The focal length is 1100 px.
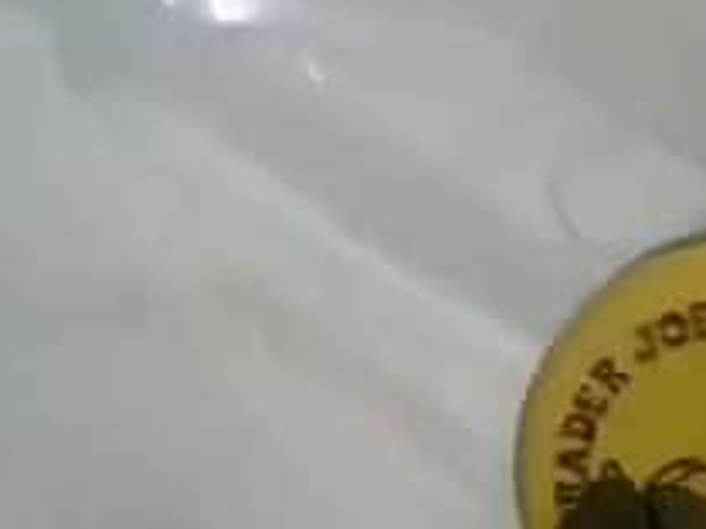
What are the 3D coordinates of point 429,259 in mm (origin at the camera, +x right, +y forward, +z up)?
(17, 233, 1)

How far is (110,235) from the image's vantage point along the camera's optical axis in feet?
0.870

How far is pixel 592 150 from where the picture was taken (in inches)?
8.57

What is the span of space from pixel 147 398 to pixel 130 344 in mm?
13

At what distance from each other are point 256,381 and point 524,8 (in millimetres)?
99

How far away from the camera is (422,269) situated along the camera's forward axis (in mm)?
233

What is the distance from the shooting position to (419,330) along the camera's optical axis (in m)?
0.234

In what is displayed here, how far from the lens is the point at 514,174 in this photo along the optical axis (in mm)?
225

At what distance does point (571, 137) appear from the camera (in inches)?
8.63

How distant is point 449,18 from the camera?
0.752 ft

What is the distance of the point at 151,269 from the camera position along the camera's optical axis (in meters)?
0.261

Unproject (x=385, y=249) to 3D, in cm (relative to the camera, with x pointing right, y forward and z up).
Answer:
(0.8, 23.7, 0.3)

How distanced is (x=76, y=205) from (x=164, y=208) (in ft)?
0.075

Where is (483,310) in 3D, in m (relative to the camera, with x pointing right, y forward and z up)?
(0.028, 0.228, -0.010)

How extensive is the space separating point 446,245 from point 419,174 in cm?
1.6

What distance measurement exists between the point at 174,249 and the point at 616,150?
10.2 centimetres

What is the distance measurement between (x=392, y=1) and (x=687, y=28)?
6.2 centimetres

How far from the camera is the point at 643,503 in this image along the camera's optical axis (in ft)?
0.314
